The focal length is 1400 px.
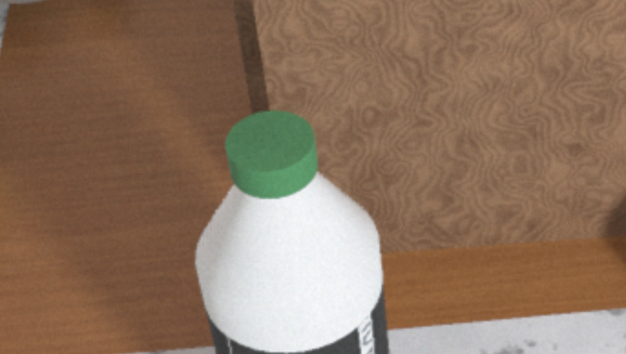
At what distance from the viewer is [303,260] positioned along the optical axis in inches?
19.00

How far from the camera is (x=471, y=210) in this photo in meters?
0.65

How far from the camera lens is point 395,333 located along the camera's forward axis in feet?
2.09

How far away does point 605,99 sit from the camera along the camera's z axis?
605mm

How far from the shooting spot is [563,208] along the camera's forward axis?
25.67 inches

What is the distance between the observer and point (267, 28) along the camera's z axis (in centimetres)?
57.7

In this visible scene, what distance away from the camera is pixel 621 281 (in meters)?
0.65
